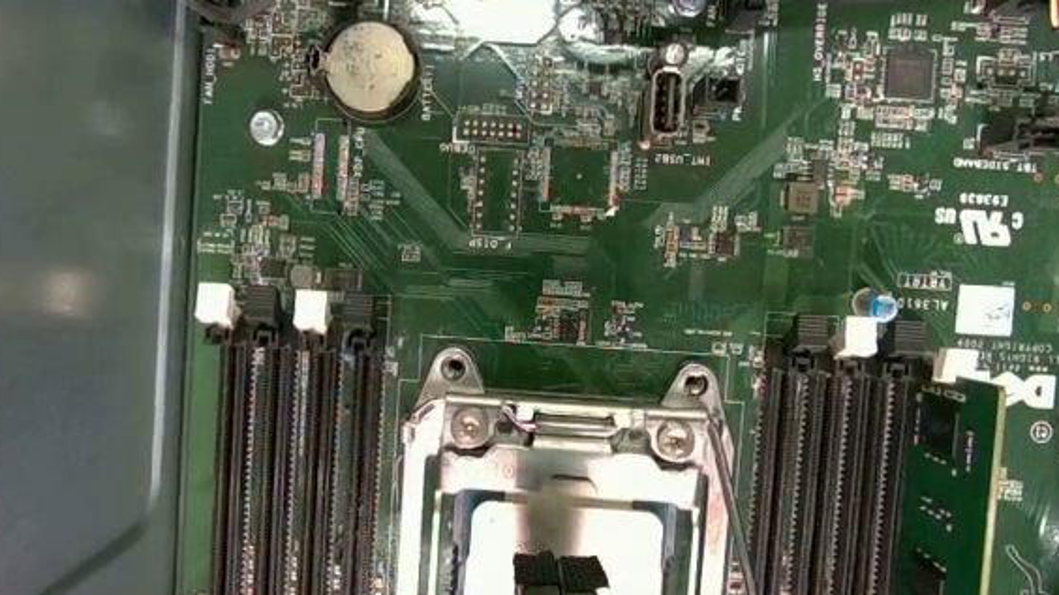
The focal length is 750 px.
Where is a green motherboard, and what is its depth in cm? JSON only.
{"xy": [911, 152], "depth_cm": 17.0}
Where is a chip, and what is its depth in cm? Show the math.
Location: (907, 64)
Edges: (908, 47), (908, 100)
Size in pixels = 100 - 47 = 53 px
Physical size: about 1.2 cm
Depth = focal length * physical size / size in pixels = 750 * 1.2 / 53 = 17.0 cm
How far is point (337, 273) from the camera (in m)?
0.171
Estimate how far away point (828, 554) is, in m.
0.170
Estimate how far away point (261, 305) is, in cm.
15.4
